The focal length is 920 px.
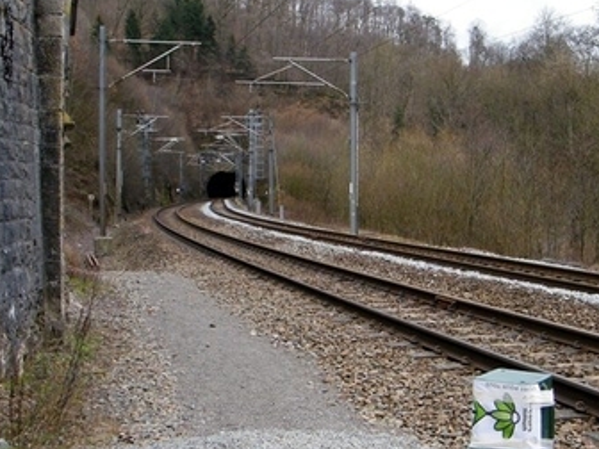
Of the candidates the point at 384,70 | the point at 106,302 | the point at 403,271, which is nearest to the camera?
the point at 106,302

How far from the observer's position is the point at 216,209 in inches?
2513

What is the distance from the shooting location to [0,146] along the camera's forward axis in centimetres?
831

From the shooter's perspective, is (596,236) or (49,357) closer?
(49,357)

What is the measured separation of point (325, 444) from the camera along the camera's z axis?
630 centimetres

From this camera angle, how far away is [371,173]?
133 ft

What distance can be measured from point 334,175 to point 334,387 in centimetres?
4441

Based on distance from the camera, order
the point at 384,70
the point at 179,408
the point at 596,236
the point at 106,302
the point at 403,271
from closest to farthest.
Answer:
the point at 179,408 → the point at 106,302 → the point at 403,271 → the point at 596,236 → the point at 384,70

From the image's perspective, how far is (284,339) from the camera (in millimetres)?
11127

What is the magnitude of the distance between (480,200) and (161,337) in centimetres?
2071

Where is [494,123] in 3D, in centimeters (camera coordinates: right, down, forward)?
(827, -427, 3858)

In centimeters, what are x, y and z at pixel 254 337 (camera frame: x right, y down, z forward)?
(-56, 140, 1131)

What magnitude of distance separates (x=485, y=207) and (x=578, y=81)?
6643mm

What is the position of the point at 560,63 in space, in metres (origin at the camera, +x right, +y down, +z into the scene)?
(10.29, -6.36, 35.81)

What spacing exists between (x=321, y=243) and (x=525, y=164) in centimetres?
686

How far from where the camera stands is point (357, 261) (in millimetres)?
21865

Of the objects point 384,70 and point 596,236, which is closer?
point 596,236

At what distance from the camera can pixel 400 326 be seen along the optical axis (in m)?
11.2

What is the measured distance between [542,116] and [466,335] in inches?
1034

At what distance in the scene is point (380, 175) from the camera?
39.0m

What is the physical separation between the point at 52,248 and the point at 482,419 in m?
7.78

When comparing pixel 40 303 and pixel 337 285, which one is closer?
pixel 40 303

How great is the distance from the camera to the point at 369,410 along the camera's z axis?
7532mm
